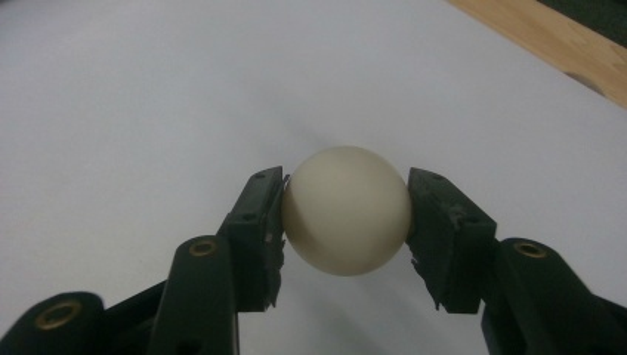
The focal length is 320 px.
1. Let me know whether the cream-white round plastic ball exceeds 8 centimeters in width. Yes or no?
no
